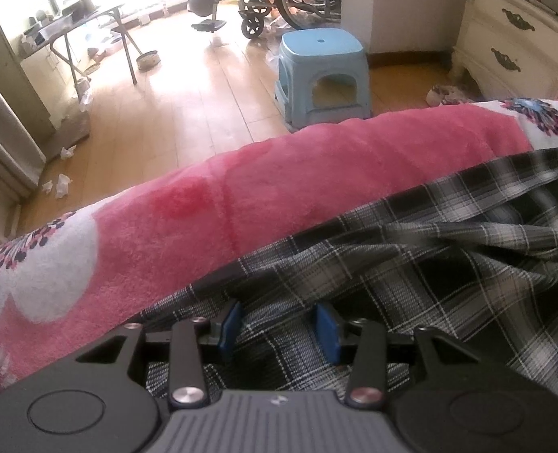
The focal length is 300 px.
(1) Next: the surface at column 102, row 177 or the surface at column 399, row 162, which is closer to the camera?
(A) the surface at column 102, row 177
(B) the surface at column 399, row 162
Solution: (B)
(2) How far from the camera would you say the surface at column 231, row 245 is?
(A) 32 cm
(B) 10 cm
(C) 18 cm
Solution: (C)
(3) Tell me the distance from the camera to the surface at column 340, row 3.
(A) 119 cm
(B) 57 cm
(C) 27 cm
Solution: (A)
(4) Report the point-to-point distance between the surface at column 381, row 308 and the surface at column 231, row 245.
(A) 9 cm
(B) 2 cm
(C) 4 cm
Solution: (A)
(5) The surface at column 422, row 48 closer than 70 cm to the lens?
(A) No
(B) Yes
Solution: (A)
(6) Work out which of the surface at column 381, row 308 and the surface at column 46, row 155 is closer to the camera.
(A) the surface at column 46, row 155
(B) the surface at column 381, row 308
Solution: (B)
(7) Calculate the distance from the surface at column 46, row 155 to the surface at column 340, row 3.
(A) 160 cm
(B) 308 cm
(C) 83 cm
Solution: (A)
